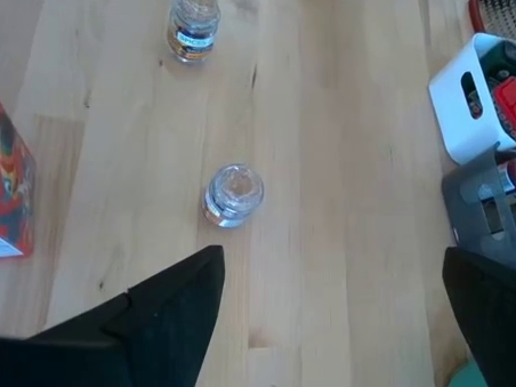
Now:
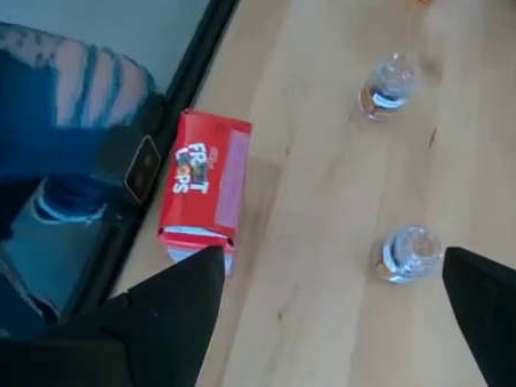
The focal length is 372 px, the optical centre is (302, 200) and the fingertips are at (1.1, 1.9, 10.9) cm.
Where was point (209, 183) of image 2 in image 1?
out of view
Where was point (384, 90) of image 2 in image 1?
[187, 27]
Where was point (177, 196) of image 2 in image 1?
out of view
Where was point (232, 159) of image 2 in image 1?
out of view
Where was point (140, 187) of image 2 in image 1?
out of view
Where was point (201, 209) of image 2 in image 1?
out of view
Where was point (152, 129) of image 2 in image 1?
out of view
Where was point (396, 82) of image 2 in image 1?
[196, 17]
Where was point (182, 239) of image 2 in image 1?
out of view
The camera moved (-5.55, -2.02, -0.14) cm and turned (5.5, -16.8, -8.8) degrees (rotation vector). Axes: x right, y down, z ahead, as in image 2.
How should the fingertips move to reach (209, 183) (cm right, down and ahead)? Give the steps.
Same point in image 1: out of view, so can't triangulate
Depth ≈ 18.9 cm
Right of the camera = (x - centre x) · depth / focal length = (209 - 302) · 18.9 / 372 = -4.7 cm
Down from the camera = (y - centre y) · depth / focal length = (183 - 200) · 18.9 / 372 = -0.9 cm
From the fingertips = (right, down, depth) - fingertips = (-4.7, -0.9, 18.9) - (1.1, 1.9, 10.9) = (-5.8, -2.8, 8.0) cm
Between the fingers? no
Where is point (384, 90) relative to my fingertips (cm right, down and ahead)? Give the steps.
Same point in image 1: (187, 27)
Lens distortion: small
With the camera's turn undone = (187, 27) rotated by (-5.5, 16.8, 8.8) degrees = (324, 68)
Disparity in x = 324 - 384 = -60 px
Pixels from centre = 324 - 302 = 22 px
Depth = (focal length · move right - pixels from centre · move ahead) / disparity = (372 · (-5.55) - 22 · (-0.14)) / (-60) = (-2064.6 - (-3.08)) / (-60) = -2061.52 / (-60) = 34.4 cm
Right of the camera = (x - centre x) · depth / focal length = (384 - 302) · 34.4 / 372 = 7.6 cm
Down from the camera = (y - centre y) · depth / focal length = (90 - 200) · 34.4 / 372 = -10.2 cm
From the fingertips = (right, down, depth) - fingertips = (7.6, -10.2, 34.4) - (1.1, 1.9, 10.9) = (6.5, -12.1, 23.5) cm
Between the fingers? no
